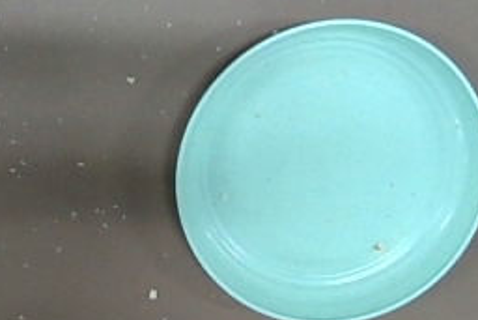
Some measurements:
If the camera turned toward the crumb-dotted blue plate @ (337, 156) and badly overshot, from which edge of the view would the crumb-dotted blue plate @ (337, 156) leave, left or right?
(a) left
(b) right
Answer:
a
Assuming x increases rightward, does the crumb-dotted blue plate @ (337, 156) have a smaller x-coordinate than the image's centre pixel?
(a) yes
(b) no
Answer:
b
